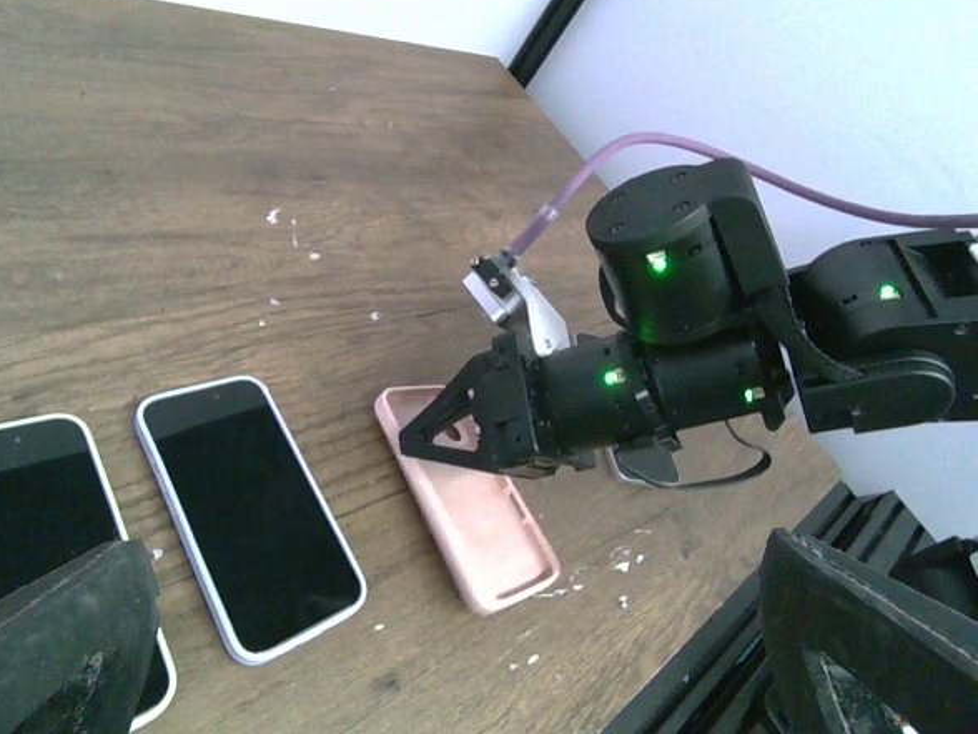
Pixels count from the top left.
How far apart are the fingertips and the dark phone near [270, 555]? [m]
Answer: 0.266
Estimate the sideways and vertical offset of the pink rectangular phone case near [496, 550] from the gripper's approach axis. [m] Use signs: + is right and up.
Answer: (0.027, -0.219)
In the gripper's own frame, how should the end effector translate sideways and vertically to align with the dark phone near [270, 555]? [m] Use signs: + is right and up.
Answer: (-0.094, -0.168)
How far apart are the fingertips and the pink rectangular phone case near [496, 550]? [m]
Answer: 0.328
